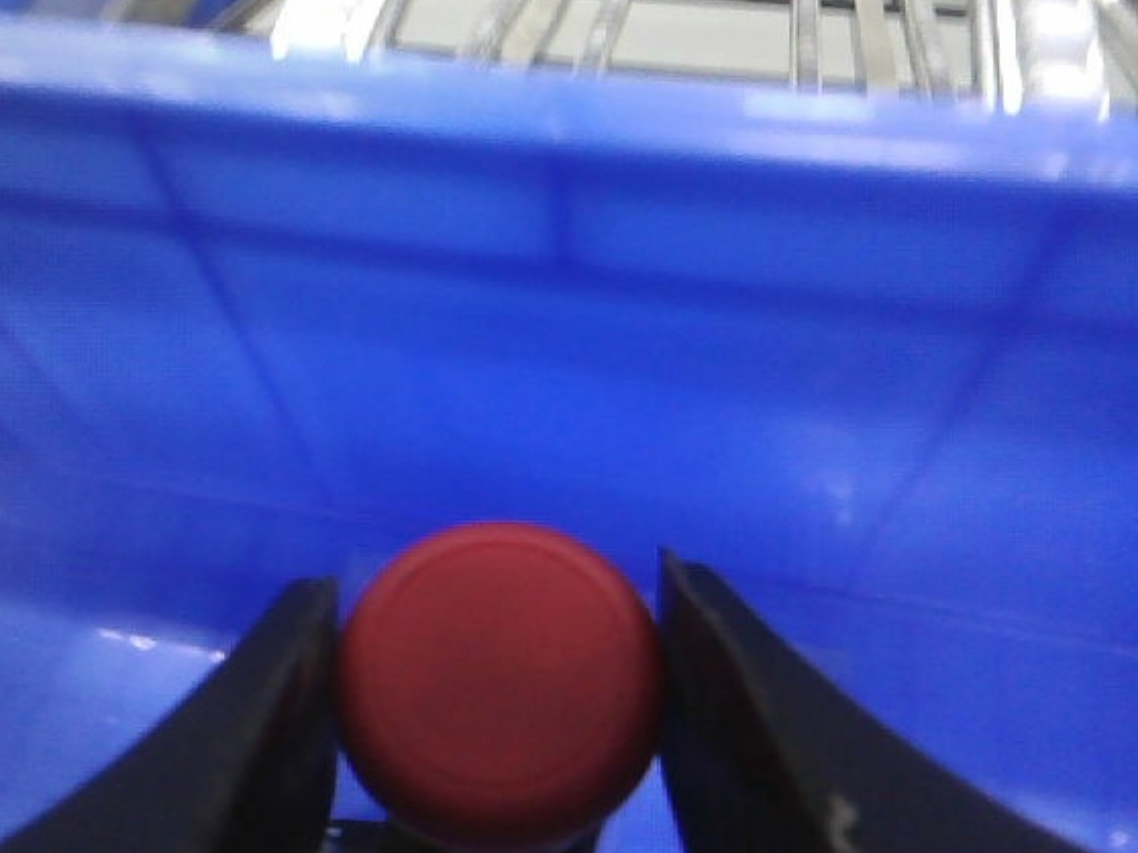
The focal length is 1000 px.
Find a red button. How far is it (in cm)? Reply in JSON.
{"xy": [500, 678], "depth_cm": 10.5}
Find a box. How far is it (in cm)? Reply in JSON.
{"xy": [486, 296], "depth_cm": 16.7}
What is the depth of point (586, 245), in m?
0.150
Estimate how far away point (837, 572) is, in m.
0.226
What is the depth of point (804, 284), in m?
0.147
